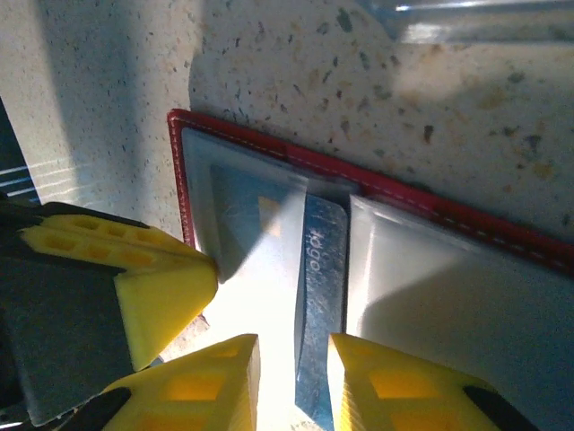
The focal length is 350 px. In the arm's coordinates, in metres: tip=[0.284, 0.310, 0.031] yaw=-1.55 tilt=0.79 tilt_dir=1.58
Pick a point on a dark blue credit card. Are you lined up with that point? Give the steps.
Dark blue credit card: pixel (320, 296)
Spot straight below the gripper: (332, 319)
Error right in the picture ~ -0.004 m
Error up in the picture ~ 0.006 m
Picture right, in the arm's axes = (cos(yaw), sin(yaw)) = (cos(-1.55), sin(-1.55)) = (0.021, -1.000)
Picture up, in the arm's axes = (-sin(yaw), cos(yaw)) = (1.000, 0.021)
Move = error right * picture right + error up * picture up = -0.004 * (0.021, -1.000) + 0.006 * (1.000, 0.021) = (0.006, 0.004) m
New position = tip + move = (0.284, 0.310) + (0.006, 0.004) = (0.290, 0.314) m
Length of the move = sqrt(0.006**2 + 0.004**2) = 0.007 m
Lined up (within 0.02 m)? 0.007 < 0.02, so yes
